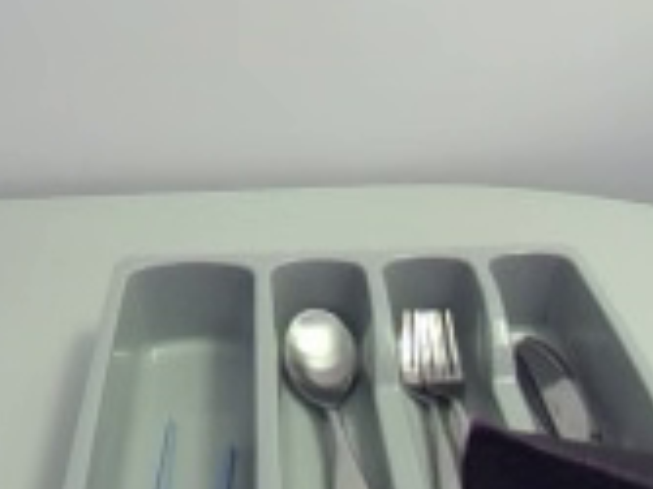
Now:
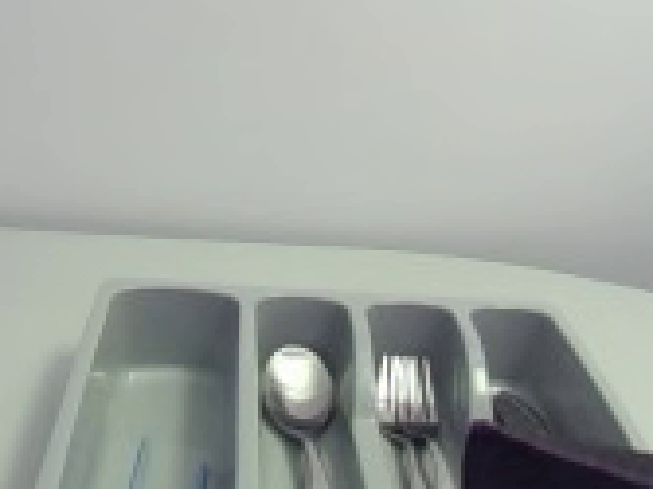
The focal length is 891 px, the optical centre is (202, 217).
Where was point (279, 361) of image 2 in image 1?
[298, 329]
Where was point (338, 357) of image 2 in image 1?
[358, 319]
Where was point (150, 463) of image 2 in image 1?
[177, 447]
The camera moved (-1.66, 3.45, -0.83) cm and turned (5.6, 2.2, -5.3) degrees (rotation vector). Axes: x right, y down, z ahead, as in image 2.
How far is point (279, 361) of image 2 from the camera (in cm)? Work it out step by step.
In image 1: (298, 329)
Lens distortion: small
Corrected for the turn = (298, 329) rotated by (-5.6, -2.2, 5.3) degrees = (250, 425)
Disparity in y = 425 - 361 = 64 px
Pixels from centre = 425 - 217 = 208 px
Depth = (focal length * move down - pixels from centre * move ahead) / disparity = (891 * 3.45 - 208 * (-0.83)) / 64 = (3073.95 - (-172.64)) / 64 = 3246.59 / 64 = 50.7 cm
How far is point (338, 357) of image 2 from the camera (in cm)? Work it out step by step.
In image 1: (358, 319)
Lens distortion: small
Corrected for the turn = (358, 319) rotated by (-5.6, -2.2, 5.3) degrees = (311, 420)
Disparity in y = 420 - 357 = 63 px
Pixels from centre = 420 - 217 = 203 px
Depth = (focal length * move down - pixels from centre * move ahead) / disparity = (891 * 3.45 - 203 * (-0.83)) / 63 = (3073.95 - (-168.49)) / 63 = 3242.44 / 63 = 51.5 cm
